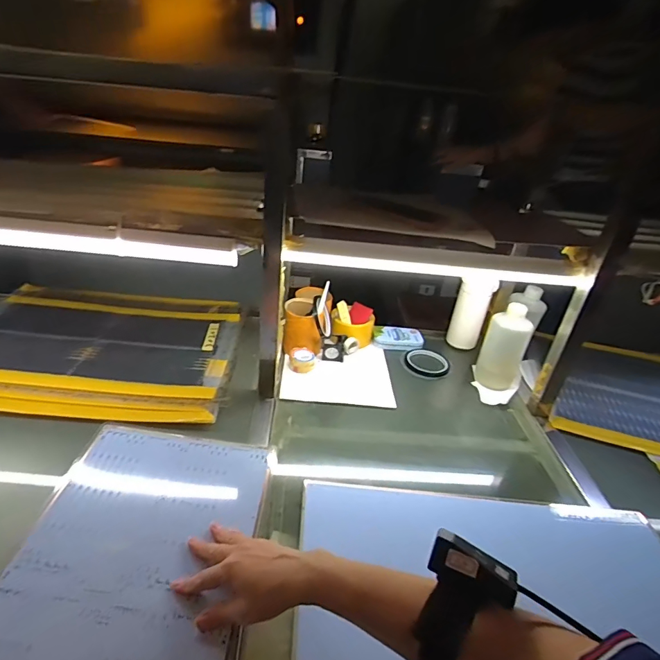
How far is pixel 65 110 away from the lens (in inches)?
68.54

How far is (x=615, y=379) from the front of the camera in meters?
0.989

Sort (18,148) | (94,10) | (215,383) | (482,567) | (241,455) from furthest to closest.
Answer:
(94,10), (18,148), (215,383), (241,455), (482,567)

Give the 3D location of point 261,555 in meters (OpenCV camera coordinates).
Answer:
(-0.071, 0.232, 0.430)

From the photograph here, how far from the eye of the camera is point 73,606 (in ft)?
1.400

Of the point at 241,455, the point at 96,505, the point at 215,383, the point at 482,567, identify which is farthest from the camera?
the point at 215,383

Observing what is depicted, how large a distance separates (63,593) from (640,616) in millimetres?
682

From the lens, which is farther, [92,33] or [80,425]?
[92,33]

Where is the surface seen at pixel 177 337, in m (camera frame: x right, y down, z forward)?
(-0.342, 0.018, 0.918)

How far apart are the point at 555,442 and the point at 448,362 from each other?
0.257m

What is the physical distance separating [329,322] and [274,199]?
0.387 meters

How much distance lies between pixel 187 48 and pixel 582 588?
105.47 inches

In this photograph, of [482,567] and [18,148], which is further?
[18,148]

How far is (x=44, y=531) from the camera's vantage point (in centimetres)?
49.6

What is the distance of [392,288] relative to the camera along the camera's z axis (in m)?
1.797

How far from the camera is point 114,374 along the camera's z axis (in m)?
0.765

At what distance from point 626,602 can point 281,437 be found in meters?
0.499

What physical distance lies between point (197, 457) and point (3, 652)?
11.27 inches

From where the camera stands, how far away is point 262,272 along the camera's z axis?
0.659 meters

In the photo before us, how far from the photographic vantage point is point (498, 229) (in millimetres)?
1007

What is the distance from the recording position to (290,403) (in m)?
0.763

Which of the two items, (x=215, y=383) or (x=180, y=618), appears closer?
(x=180, y=618)

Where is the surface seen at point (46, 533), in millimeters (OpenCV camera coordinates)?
(-347, 249, 494)
